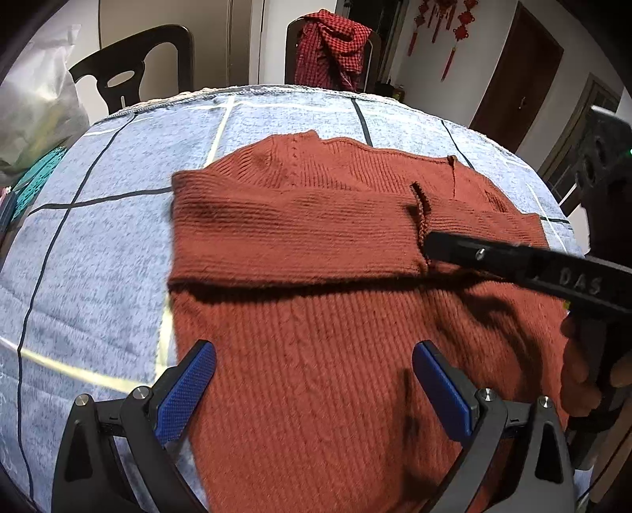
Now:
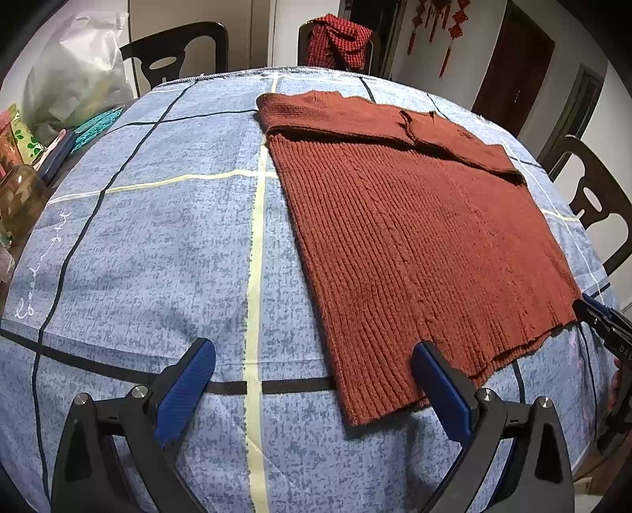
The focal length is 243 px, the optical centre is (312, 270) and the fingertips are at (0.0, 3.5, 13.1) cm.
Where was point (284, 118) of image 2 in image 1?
[200, 241]
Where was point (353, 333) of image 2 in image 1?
out of view
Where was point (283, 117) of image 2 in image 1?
[200, 233]
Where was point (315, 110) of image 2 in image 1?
[256, 206]
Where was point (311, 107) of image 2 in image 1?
[252, 197]
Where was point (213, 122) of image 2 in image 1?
[119, 219]
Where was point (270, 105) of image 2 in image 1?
[183, 202]
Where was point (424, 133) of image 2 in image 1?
[443, 227]
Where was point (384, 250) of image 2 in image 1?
out of view
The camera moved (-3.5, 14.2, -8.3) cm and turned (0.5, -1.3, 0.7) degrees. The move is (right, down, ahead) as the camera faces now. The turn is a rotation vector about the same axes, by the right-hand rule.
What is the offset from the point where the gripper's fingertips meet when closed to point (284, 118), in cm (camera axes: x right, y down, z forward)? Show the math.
In image 1: (200, 241)
Lens distortion: too large to triangulate
Estimated depth ≈ 21.6 cm
Right of the camera ≈ -2.9 cm
Down from the camera ≈ -15.8 cm
From the fingertips = (right, down, depth) - fingertips = (-2.9, -15.8, 21.6) - (0.0, 3.5, 13.1) = (-2.9, -19.3, 8.5) cm
Is that point where the fingertips would close? no
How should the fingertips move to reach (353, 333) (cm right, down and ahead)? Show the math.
In image 1: out of view, so can't triangulate
Estimated depth ≈ 11.3 cm
Right of the camera = (x - centre x) * depth / focal length = (353 - 312) * 11.3 / 243 = 1.9 cm
Down from the camera = (y - centre y) * depth / focal length = (333 - 270) * 11.3 / 243 = 2.9 cm
From the fingertips = (right, down, depth) - fingertips = (1.9, 2.9, 11.3) - (0.0, 3.5, 13.1) = (1.9, -0.6, -1.8) cm
Is that point where the fingertips would close? yes
